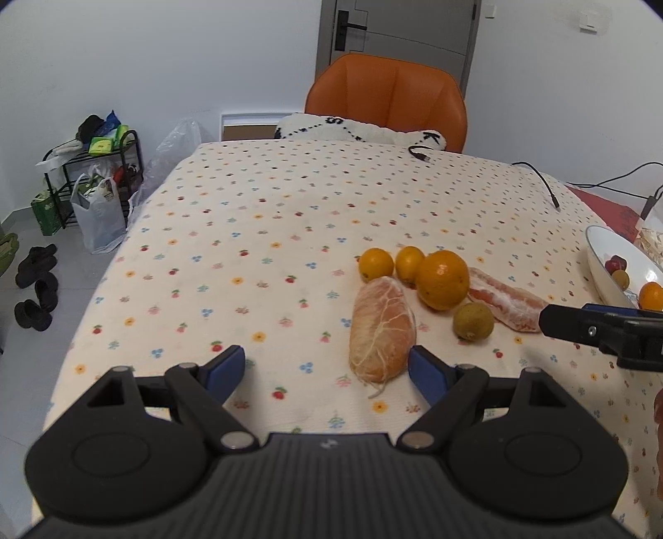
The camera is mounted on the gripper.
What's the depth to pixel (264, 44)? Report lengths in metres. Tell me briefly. About 1.221 m.
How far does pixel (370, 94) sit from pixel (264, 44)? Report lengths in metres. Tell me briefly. Approximately 0.872 m.
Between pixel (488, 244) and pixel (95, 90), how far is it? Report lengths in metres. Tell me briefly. roughly 1.994 m
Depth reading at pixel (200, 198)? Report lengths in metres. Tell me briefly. Looks like 0.296 m.
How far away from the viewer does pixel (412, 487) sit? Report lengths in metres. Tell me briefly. Approximately 0.045 m.
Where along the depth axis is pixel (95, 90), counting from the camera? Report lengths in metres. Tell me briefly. Roughly 1.123 m from the viewpoint.
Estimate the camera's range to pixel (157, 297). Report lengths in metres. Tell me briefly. Close to 0.192 m.
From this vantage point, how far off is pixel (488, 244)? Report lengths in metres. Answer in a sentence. It's about 0.279 m away.
